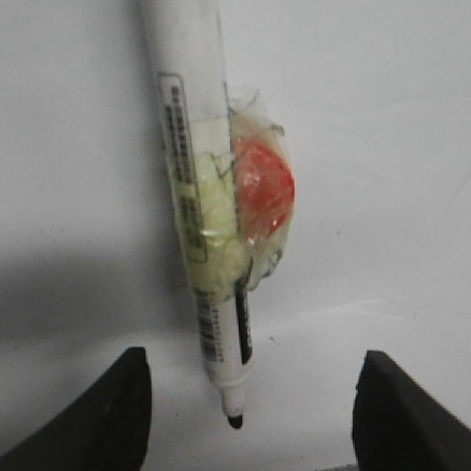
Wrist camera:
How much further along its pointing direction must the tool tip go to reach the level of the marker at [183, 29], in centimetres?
Approximately 1.9 cm.

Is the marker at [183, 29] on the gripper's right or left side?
Left.

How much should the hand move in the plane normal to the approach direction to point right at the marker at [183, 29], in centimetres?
Left: 1.4 cm, then up: 7.3 cm.

